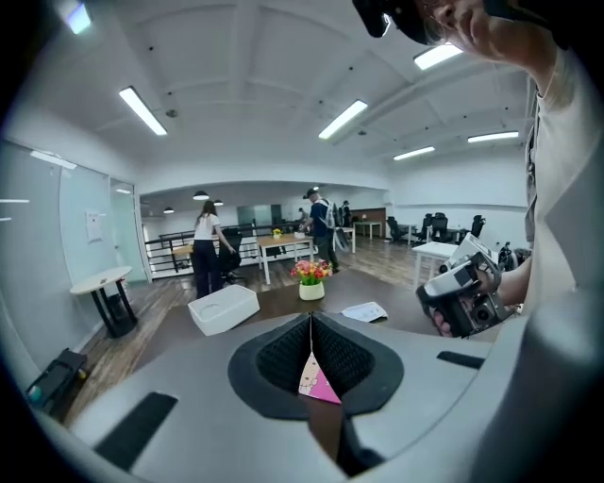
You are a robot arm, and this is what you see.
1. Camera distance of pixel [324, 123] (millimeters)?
Somewhere near 3125 millimeters.
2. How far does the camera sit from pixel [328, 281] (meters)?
The depth is 0.905 meters.
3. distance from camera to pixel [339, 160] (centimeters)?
About 442.8 centimeters from the camera.
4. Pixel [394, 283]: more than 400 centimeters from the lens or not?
nope
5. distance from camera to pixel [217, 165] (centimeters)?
298.4 centimeters from the camera.
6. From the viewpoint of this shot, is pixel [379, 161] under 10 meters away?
yep
